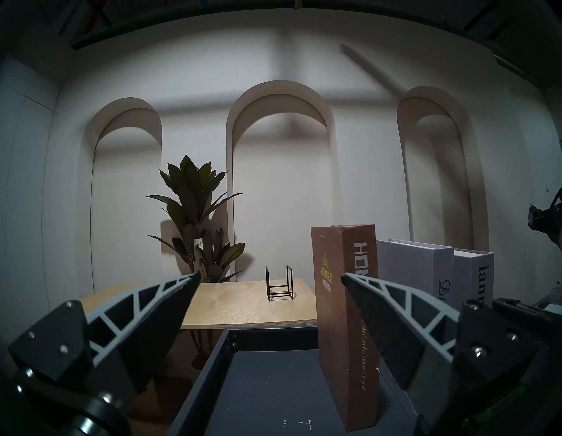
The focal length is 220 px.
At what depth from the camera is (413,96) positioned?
1.679m

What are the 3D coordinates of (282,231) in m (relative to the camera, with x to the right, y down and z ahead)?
(0.046, 0.116, 1.656)

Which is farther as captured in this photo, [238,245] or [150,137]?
[150,137]

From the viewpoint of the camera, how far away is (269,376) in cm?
35.2

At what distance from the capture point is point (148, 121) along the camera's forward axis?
1696 millimetres

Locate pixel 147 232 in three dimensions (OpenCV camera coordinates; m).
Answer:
(-1.034, 0.127, 1.635)

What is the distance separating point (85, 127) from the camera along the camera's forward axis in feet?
4.945

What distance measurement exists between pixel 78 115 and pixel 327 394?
98.12 inches

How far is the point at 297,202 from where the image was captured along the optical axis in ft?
5.462

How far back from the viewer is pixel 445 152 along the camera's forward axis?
168.8 cm

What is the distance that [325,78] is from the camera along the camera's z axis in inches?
60.59

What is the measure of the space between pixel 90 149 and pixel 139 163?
53.2cm

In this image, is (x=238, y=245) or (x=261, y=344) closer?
(x=261, y=344)

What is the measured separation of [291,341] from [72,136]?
2299 mm

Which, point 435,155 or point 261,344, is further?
point 435,155

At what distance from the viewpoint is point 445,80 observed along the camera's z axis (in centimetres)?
154.8

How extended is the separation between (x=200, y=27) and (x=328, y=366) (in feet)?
7.829

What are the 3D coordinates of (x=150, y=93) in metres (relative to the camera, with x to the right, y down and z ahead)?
(-1.001, -0.979, 1.530)

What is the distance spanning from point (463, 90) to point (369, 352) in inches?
96.01

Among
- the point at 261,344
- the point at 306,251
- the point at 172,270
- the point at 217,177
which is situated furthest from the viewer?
the point at 306,251

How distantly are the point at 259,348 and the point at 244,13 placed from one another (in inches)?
93.29

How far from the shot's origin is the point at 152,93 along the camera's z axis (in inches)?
60.20

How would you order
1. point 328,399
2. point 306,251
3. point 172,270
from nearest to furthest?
point 328,399, point 172,270, point 306,251
